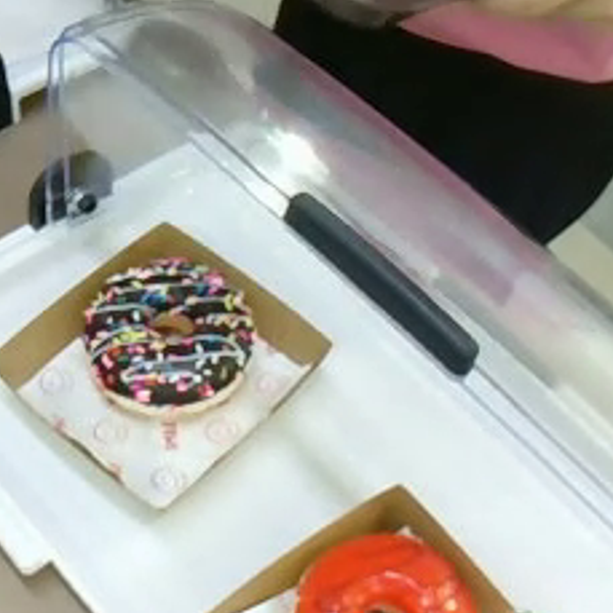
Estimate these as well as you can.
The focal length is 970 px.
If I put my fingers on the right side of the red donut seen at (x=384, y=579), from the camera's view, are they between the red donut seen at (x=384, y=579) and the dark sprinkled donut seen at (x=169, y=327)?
no
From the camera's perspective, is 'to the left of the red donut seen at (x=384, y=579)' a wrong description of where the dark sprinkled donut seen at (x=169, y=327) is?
no
